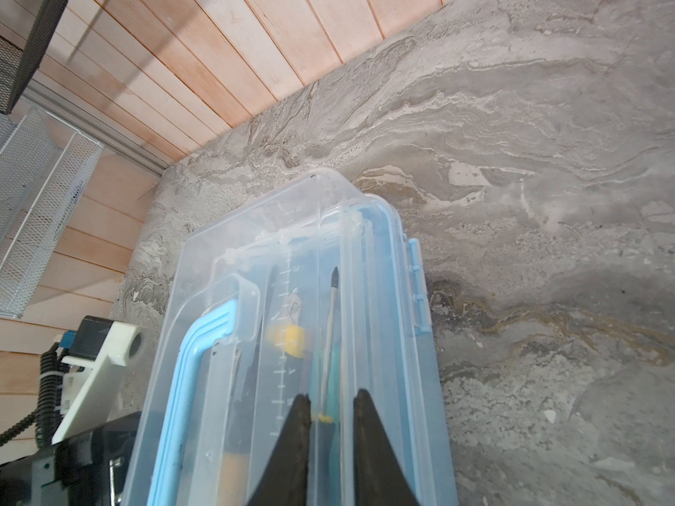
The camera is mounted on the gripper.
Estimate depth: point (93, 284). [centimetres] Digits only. 61.3
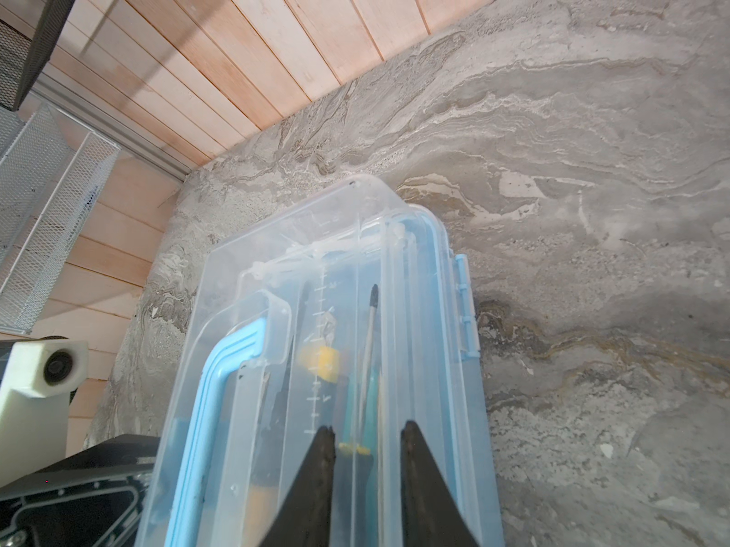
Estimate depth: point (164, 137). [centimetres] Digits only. 65.5
